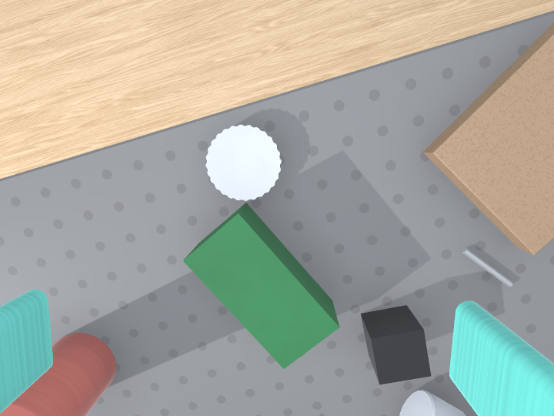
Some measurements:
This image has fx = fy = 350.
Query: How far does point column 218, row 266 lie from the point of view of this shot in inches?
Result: 9.1
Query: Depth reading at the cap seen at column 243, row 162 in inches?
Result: 9.7
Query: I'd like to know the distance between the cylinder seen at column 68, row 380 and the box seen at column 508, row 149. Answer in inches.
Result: 13.2
